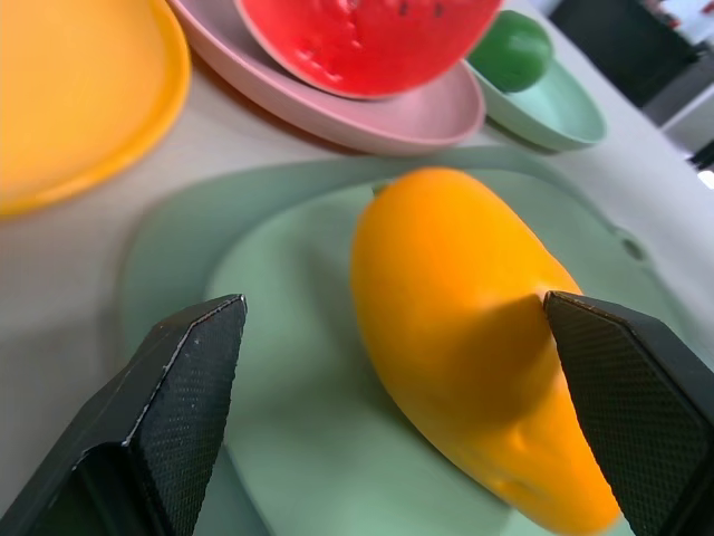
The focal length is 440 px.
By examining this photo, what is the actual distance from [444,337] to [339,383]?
0.048 meters

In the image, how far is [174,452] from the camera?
0.216 feet

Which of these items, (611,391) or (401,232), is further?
(401,232)

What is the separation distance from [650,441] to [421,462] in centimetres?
8.2

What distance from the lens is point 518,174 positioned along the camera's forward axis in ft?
0.962

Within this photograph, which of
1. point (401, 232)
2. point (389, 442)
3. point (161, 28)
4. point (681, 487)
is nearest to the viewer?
point (681, 487)

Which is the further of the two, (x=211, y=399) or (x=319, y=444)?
(x=319, y=444)

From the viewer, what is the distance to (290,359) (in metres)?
0.135

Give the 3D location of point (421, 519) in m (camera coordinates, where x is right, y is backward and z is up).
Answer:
(0.018, -0.127, -0.073)

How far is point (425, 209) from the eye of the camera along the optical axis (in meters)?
0.113

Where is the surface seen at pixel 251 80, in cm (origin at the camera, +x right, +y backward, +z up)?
(-4.5, -18.3, 7.9)

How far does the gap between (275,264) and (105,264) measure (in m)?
0.052

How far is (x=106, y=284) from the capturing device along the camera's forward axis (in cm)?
12.5

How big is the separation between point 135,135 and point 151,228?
3.5 centimetres

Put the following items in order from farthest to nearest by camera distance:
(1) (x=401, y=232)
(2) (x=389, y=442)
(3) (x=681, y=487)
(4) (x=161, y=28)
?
1. (4) (x=161, y=28)
2. (2) (x=389, y=442)
3. (1) (x=401, y=232)
4. (3) (x=681, y=487)

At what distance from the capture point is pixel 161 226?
0.469ft

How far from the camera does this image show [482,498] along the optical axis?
14.1 centimetres

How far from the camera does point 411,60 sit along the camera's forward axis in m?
0.239

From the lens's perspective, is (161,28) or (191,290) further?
(161,28)

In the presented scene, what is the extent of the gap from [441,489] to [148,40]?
201mm

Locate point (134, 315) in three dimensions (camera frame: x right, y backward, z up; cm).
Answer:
(-6.3, -12.3, -1.3)

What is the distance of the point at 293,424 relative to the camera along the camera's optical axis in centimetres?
12.4
